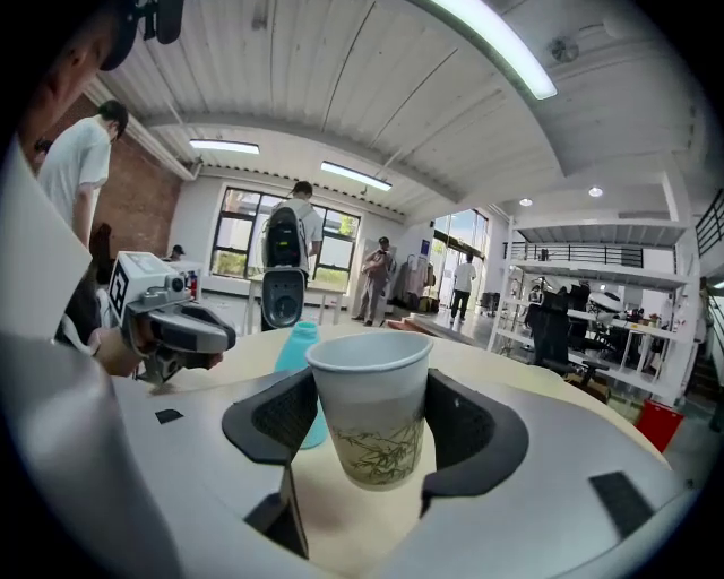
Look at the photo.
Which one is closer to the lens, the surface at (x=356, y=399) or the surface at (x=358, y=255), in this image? surface at (x=356, y=399)
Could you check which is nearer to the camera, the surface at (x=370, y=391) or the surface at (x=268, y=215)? surface at (x=370, y=391)
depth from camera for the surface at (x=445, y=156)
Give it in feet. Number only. 6.6
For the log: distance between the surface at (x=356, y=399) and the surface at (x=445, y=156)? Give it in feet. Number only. 9.8
